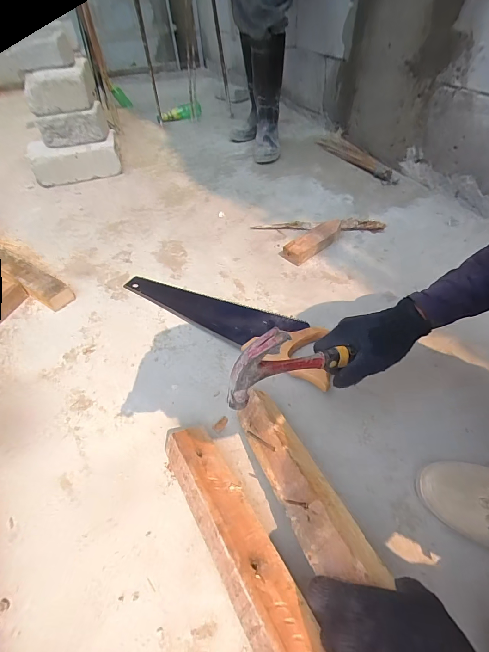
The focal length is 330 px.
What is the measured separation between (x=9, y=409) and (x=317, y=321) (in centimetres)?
59.5

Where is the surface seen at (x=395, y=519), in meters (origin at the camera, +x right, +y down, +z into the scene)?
(0.197, 0.251, 0.423)

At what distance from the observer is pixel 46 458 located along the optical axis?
0.509 metres

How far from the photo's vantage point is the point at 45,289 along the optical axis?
74.2cm

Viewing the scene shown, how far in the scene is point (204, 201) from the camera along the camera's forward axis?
1.081 m

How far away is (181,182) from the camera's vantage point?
3.858 feet

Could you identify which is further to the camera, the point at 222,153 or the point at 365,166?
the point at 222,153

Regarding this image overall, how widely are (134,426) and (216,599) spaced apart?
0.871 feet

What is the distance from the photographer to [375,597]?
0.269 meters

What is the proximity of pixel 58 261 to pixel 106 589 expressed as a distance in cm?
80.0

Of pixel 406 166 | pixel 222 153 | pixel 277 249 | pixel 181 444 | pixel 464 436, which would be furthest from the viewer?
pixel 222 153

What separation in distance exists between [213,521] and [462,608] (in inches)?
11.58

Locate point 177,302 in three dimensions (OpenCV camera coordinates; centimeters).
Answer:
(-15.3, -5.3, 74.2)

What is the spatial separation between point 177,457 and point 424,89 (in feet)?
3.919

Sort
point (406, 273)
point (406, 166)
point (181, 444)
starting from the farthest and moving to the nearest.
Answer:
point (406, 166)
point (406, 273)
point (181, 444)

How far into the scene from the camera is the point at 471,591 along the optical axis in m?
0.373

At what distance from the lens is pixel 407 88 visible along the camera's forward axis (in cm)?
102.2

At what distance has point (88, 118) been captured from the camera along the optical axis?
117.2 cm

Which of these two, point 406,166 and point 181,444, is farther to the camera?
point 406,166

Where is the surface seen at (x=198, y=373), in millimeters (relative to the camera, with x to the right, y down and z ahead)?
(-85, 89, 606)

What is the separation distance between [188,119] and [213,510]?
191.2 centimetres

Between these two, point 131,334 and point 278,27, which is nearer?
point 131,334

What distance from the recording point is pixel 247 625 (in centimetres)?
32.3
